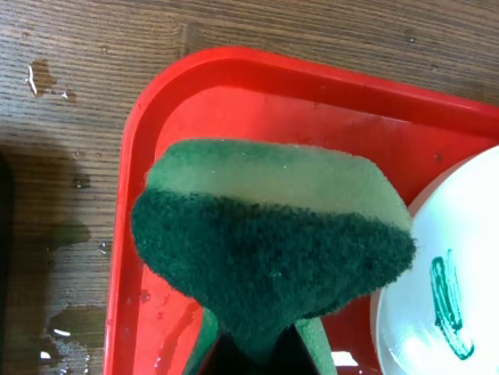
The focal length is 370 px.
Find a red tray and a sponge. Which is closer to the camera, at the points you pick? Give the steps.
Red tray: pixel (242, 92), depth ≈ 17.1 cm
Sponge: pixel (272, 221), depth ≈ 6.8 cm
Comparison: 6.8 < 17.1
Answer: sponge
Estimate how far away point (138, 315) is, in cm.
18.1
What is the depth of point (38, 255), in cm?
16.5
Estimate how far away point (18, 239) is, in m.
0.161
